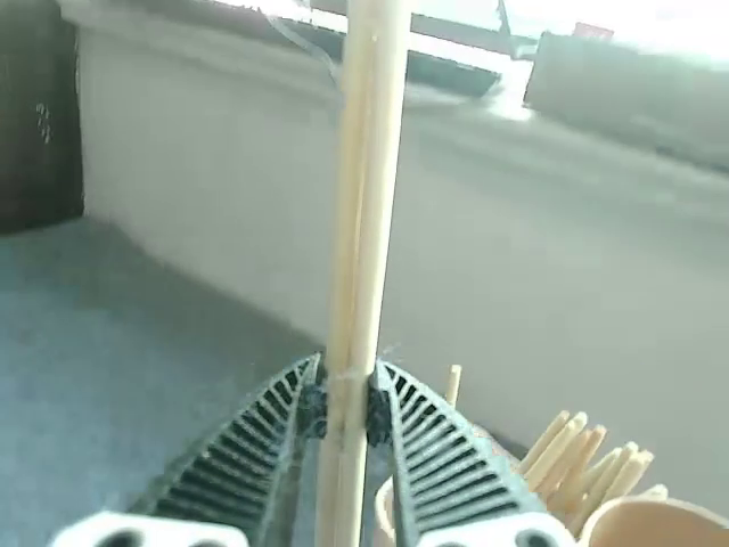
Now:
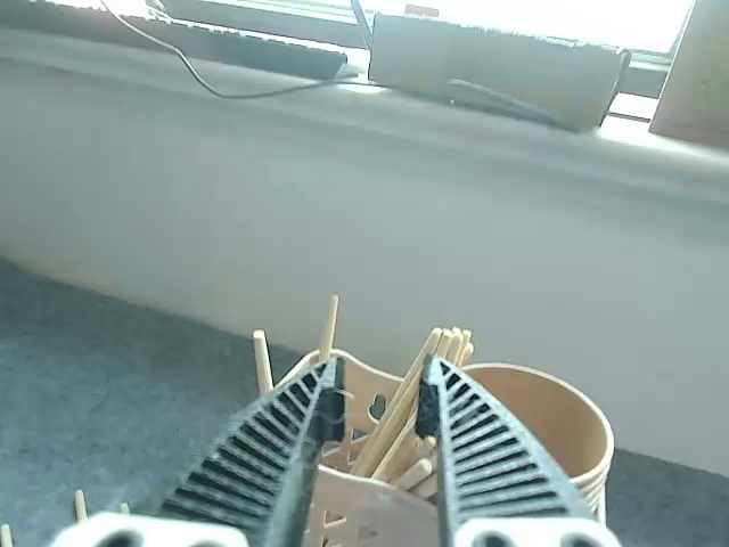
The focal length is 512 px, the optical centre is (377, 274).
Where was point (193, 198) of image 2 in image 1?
[310, 206]
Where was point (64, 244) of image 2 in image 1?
[183, 233]
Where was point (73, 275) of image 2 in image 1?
[187, 264]
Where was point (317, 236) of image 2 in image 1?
[433, 263]
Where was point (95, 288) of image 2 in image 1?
[205, 280]
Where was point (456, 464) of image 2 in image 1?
on the gripper
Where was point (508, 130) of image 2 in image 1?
[689, 178]
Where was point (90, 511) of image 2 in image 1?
hidden
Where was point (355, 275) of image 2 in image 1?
[469, 310]
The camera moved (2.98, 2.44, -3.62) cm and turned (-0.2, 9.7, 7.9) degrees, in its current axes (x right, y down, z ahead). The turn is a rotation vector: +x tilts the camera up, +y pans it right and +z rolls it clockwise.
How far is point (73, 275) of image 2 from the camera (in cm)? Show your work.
Same point in image 1: (187, 264)
Lens distortion: small
Corrected for the turn = (187, 264) rotated by (0.2, -9.7, -7.9) degrees = (81, 296)
Parallax in y = 296 - 275 = 21 px
Pixels from centre = 296 - 274 = 22 px
Depth = (focal length * move down - pixels from centre * move ahead) / parallax = (512 * 2.44 - 22 * (-3.62)) / 21 = (1249.28 - (-79.64)) / 21 = 1328.92 / 21 = 63.3 cm
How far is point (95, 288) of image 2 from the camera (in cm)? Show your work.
Same point in image 1: (205, 280)
Lens distortion: small
Corrected for the turn = (205, 280) rotated by (0.2, -9.7, -7.9) degrees = (105, 310)
Parallax in y = 310 - 288 = 22 px
Pixels from centre = 310 - 274 = 36 px
Depth = (focal length * move down - pixels from centre * move ahead) / parallax = (512 * 2.44 - 36 * (-3.62)) / 22 = (1249.28 - (-130.32)) / 22 = 1379.6 / 22 = 62.7 cm
